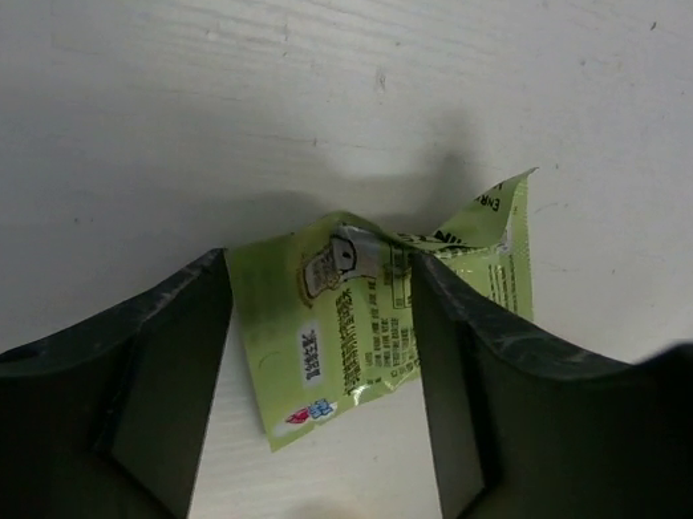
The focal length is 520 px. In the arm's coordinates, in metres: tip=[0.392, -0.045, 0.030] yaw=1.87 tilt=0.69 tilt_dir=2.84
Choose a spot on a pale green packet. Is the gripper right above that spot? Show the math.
Pale green packet: at (323, 290)
Going straight down, the gripper lands at: (319, 263)
Gap right in the picture ≈ -0.001 m
Gap up in the picture ≈ -0.006 m
Picture right, in the arm's axes = (cos(yaw), sin(yaw)) = (cos(1.87), sin(1.87)) = (-0.295, 0.956)
Picture up, in the arm's axes = (-sin(yaw), cos(yaw)) = (-0.956, -0.295)
Move = gap right × picture right + gap up × picture up = -0.001 × (-0.295, 0.956) + (-0.006) × (-0.956, -0.295) = (0.006, 0.001) m
Target = tip + move = (0.392, -0.045) + (0.006, 0.001) = (0.398, -0.044) m
Distance to move = √(0.006² + 0.001²) = 0.006 m
Lined up (within 0.02 m)? 0.006 < 0.02, so yes
